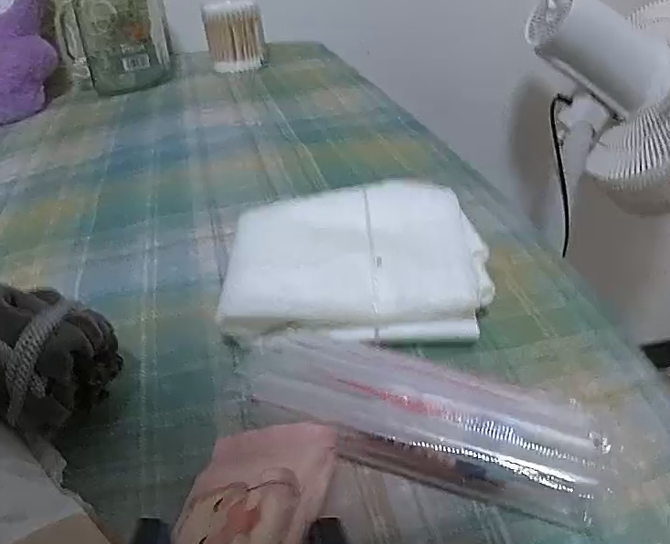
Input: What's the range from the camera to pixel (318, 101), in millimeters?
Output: 424mm
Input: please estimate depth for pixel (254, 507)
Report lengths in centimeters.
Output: 11.1cm
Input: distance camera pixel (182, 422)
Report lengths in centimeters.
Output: 16.3cm
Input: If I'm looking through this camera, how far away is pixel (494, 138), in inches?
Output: 30.6in
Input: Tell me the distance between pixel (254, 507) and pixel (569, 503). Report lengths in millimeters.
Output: 87mm
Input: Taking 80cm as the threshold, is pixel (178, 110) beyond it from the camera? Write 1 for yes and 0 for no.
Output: 0
